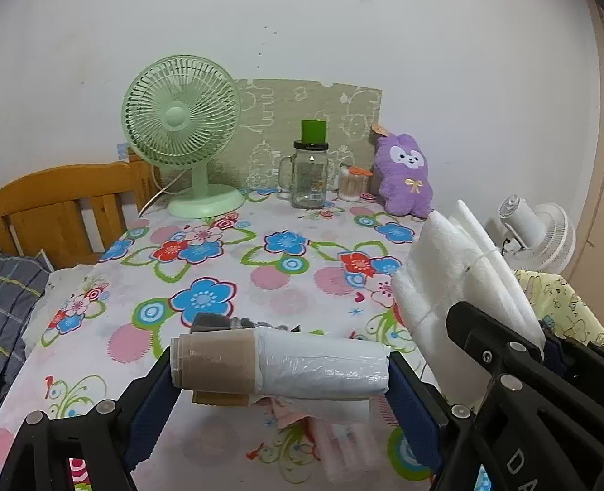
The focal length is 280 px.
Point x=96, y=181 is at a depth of 59.9 cm.
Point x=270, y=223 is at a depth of 51.9 cm.
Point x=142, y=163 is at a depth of 59.0 cm.
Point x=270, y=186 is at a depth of 70.7 cm.
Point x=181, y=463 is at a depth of 14.8 cm.
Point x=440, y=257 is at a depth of 12.9 cm.
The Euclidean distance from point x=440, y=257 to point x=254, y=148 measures 61.0 cm.
